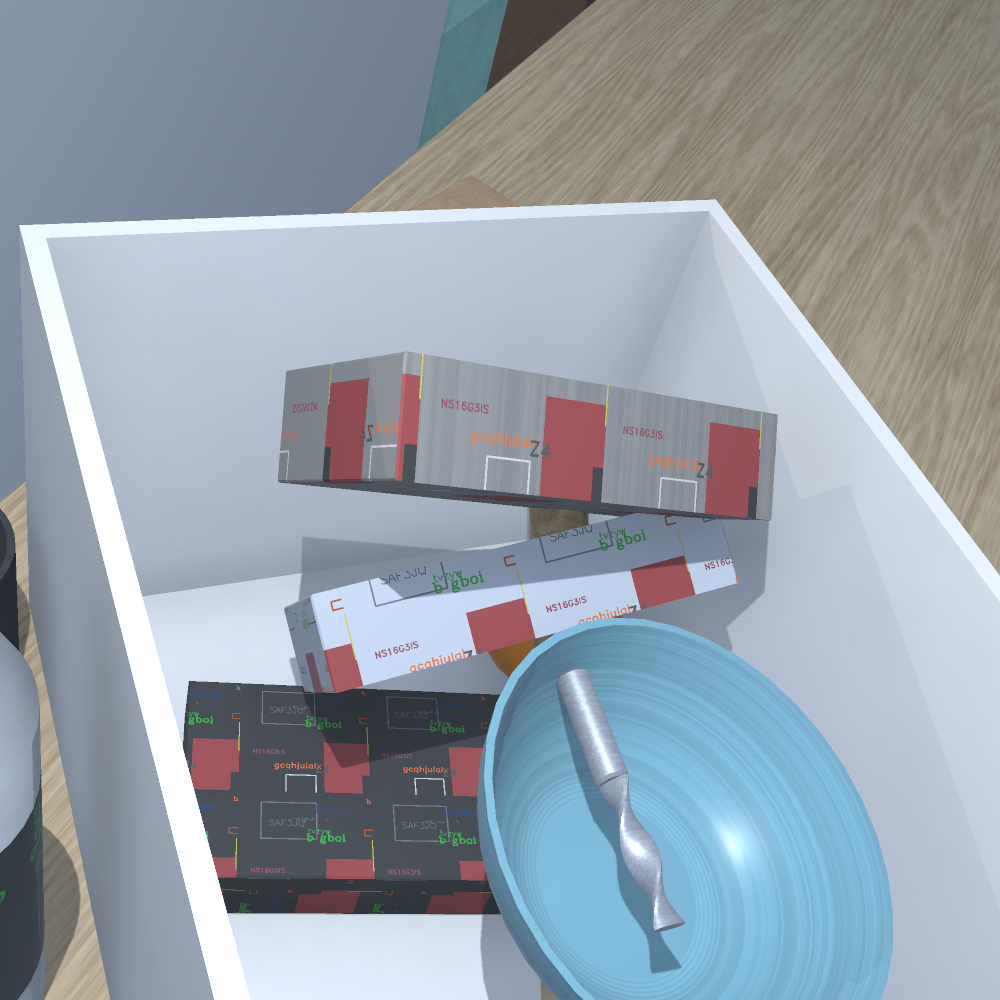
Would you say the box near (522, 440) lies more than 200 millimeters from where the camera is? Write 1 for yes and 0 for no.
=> 1
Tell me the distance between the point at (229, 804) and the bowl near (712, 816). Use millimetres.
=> ~196 millimeters
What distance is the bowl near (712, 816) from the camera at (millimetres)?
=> 531 millimeters or so.
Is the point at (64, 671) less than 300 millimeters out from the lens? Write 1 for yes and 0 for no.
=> 0
